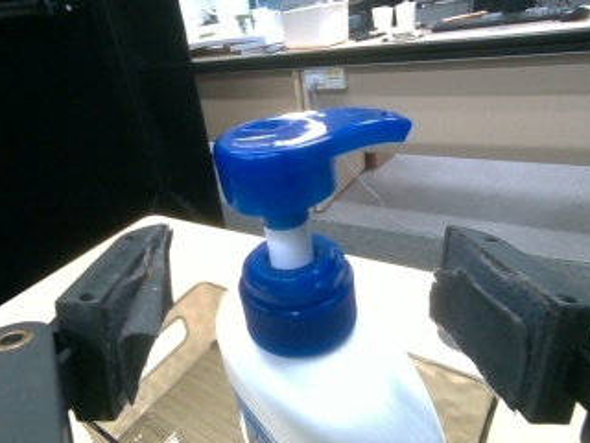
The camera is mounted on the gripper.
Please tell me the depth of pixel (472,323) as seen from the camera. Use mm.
approx. 91 millimetres
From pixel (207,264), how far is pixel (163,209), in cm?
approx. 110.9 centimetres
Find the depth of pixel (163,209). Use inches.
approx. 61.8 inches
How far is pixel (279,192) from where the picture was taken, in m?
approx. 0.099 metres
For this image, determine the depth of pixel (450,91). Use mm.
approx. 1358 millimetres
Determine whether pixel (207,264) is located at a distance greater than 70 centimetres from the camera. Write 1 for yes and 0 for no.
0
